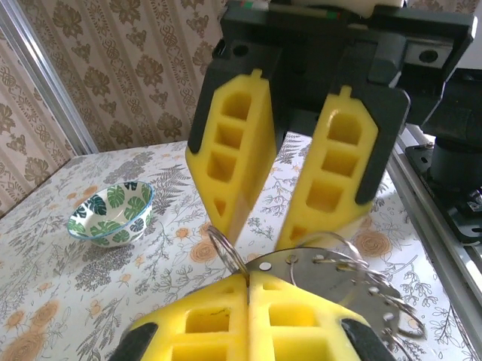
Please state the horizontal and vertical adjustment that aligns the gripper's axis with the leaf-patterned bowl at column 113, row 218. Left by 207 mm; down by 181 mm
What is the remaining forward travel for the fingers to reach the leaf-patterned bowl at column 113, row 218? 316 mm
